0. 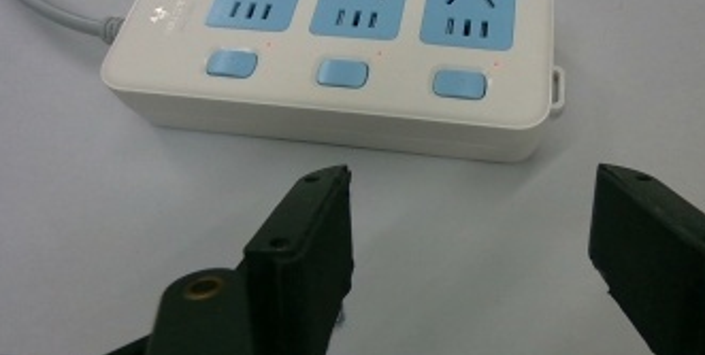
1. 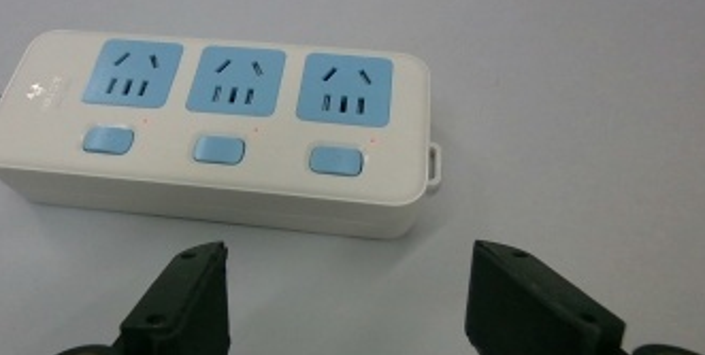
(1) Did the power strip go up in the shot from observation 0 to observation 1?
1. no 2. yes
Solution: 1
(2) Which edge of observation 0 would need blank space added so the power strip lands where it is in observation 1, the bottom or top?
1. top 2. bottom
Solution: 1
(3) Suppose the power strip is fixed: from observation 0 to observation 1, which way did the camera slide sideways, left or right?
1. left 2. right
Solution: 2
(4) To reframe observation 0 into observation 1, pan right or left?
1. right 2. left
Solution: 1
